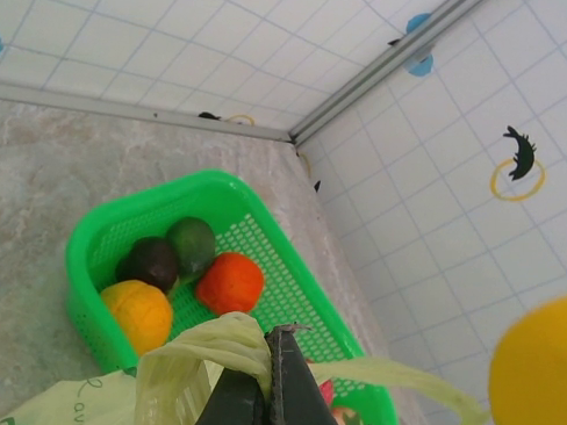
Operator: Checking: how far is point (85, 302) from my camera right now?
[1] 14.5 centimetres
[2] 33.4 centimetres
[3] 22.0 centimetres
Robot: [2] 33.4 centimetres
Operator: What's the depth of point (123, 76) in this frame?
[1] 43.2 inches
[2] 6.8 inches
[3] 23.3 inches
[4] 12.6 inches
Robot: [3] 23.3 inches
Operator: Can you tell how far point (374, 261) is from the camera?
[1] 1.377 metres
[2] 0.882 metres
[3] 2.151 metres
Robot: [2] 0.882 metres
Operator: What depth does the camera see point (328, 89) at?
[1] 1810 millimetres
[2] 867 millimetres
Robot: [2] 867 millimetres
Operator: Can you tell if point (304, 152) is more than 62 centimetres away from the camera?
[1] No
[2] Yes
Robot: [2] Yes
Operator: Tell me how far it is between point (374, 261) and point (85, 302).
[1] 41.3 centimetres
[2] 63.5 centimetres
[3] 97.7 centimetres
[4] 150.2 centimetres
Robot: [2] 63.5 centimetres
